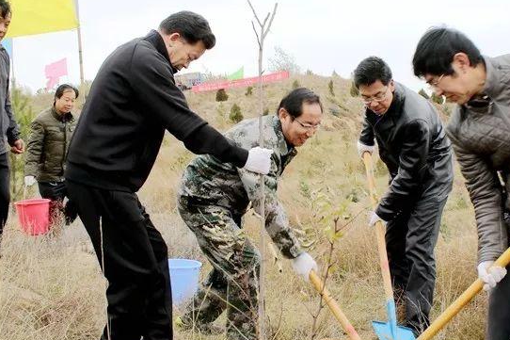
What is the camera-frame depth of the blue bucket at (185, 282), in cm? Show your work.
Edge pixels: (178, 258), (178, 305)
True size across the line of sight ≈ 33.1 cm
Size in the image = 305 - 258 = 47 px
Focal length ≈ 650 px
Depth = focal length · true size / size in the image = 650 · 33.1 / 47 = 457.8 cm
